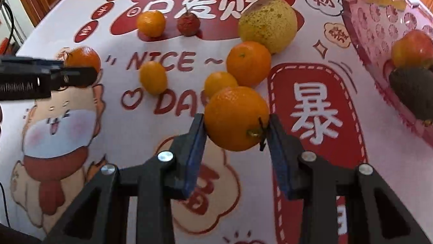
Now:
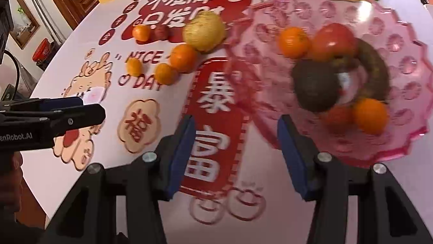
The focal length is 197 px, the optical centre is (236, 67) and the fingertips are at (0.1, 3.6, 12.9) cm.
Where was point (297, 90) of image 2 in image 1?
[406, 96]
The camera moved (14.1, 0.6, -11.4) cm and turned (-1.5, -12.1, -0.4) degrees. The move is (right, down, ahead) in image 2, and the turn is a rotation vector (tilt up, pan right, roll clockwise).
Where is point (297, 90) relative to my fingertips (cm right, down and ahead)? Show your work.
Same point in image 1: (406, 96)
Lens distortion: too large to triangulate
Estimated depth ≈ 21.3 cm
Right of the camera ≈ 6.9 cm
Down from the camera ≈ 2.6 cm
Offset = (right, down, depth) - fingertips = (6.9, 2.6, 21.3) - (0.1, 3.6, 12.9) = (6.8, -1.0, 8.4) cm
Between the fingers? no
